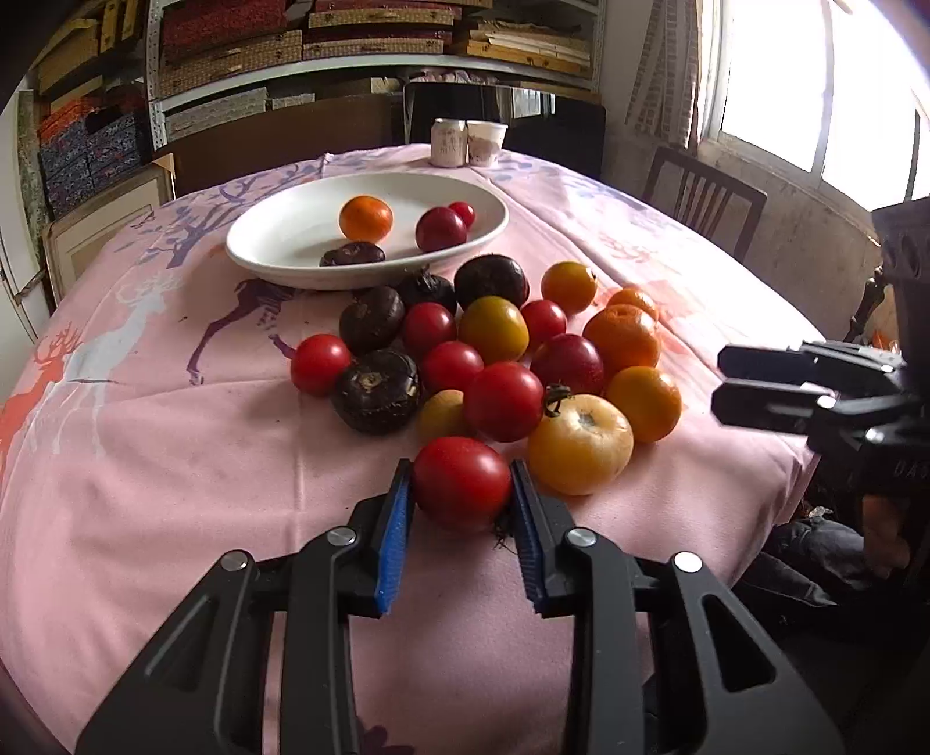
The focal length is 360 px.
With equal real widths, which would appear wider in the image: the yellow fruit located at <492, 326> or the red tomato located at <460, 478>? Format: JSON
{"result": "the red tomato"}

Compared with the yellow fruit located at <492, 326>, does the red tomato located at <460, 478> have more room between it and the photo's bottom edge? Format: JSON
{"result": "no"}

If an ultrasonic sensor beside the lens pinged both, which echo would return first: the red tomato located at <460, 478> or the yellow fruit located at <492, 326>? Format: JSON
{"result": "the red tomato"}

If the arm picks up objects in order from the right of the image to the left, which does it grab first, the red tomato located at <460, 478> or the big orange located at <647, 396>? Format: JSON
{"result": "the big orange"}

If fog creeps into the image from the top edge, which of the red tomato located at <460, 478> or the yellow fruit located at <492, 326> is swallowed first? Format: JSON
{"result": "the yellow fruit"}

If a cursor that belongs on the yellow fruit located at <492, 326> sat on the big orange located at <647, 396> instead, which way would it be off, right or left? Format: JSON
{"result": "right"}

